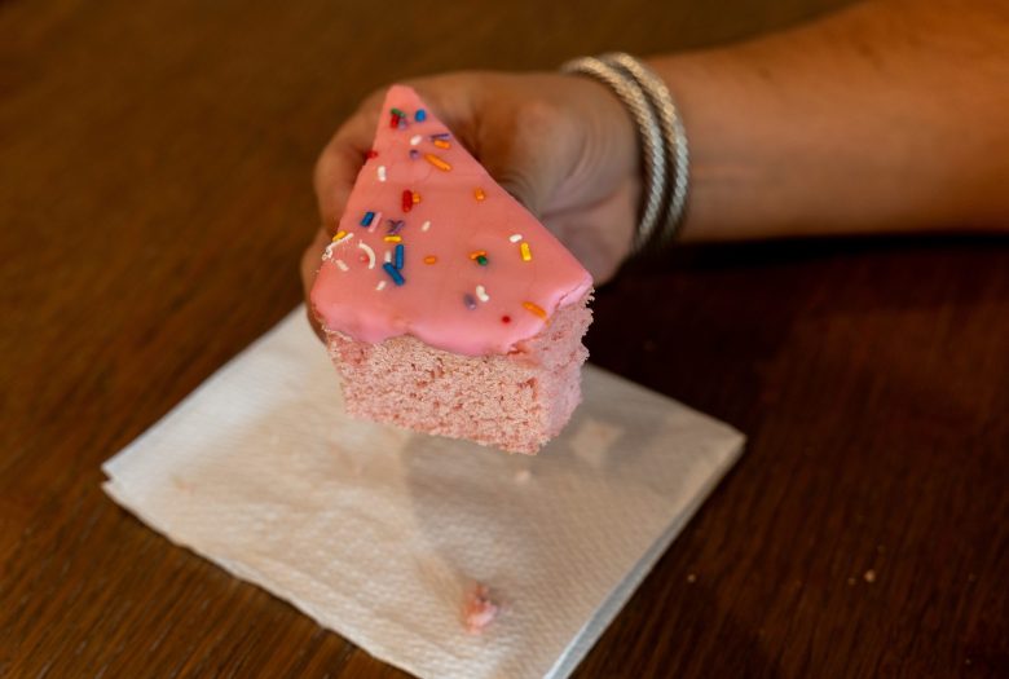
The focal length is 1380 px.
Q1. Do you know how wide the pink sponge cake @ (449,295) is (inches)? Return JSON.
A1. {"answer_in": 2.5}

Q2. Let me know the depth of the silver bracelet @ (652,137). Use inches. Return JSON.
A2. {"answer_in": 17.8}

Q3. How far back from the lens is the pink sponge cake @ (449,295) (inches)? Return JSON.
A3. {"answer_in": 13.0}

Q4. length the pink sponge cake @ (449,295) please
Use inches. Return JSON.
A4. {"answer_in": 3.7}

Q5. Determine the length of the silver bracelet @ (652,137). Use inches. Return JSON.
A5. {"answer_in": 2.5}

